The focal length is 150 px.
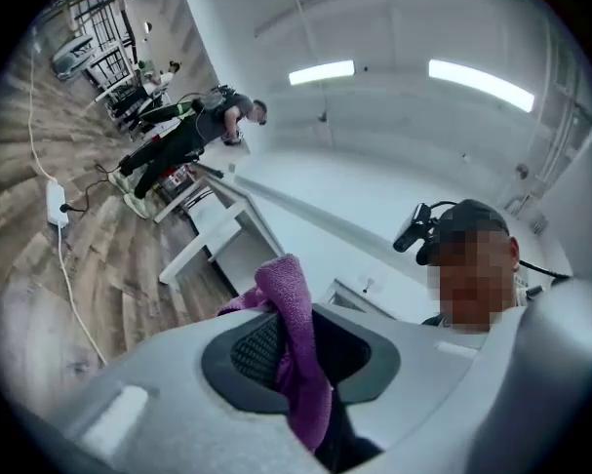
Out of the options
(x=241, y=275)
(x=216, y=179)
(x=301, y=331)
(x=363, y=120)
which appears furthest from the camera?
(x=363, y=120)

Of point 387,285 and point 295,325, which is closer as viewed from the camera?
point 295,325

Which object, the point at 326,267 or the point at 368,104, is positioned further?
the point at 368,104

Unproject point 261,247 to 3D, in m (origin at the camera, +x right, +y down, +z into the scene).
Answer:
(-0.428, 0.129, 1.816)

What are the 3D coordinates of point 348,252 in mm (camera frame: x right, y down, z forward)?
(547, 159, 1483)

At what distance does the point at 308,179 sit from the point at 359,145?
120.8 cm

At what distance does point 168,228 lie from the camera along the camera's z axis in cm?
135.6

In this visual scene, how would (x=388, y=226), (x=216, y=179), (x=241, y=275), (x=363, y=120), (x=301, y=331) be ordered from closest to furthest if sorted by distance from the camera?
1. (x=301, y=331)
2. (x=216, y=179)
3. (x=388, y=226)
4. (x=241, y=275)
5. (x=363, y=120)

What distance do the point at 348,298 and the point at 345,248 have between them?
0.840m

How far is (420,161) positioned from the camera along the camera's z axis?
169.1 centimetres

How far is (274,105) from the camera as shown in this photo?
2748 millimetres

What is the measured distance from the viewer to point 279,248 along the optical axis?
1269 mm

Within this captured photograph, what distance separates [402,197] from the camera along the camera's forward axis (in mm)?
1566

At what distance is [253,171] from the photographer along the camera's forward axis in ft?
9.366

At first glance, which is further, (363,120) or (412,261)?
(363,120)

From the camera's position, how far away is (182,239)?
61.78 inches

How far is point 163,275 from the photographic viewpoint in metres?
0.658

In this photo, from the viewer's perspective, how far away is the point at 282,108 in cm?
269.5

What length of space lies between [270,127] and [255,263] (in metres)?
3.356

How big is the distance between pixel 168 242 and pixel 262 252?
3.373 ft

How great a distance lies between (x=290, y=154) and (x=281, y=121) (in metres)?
1.033

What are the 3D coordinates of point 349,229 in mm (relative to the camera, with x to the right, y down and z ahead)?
(606, -81, 1611)

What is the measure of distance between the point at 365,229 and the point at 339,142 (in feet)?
6.735
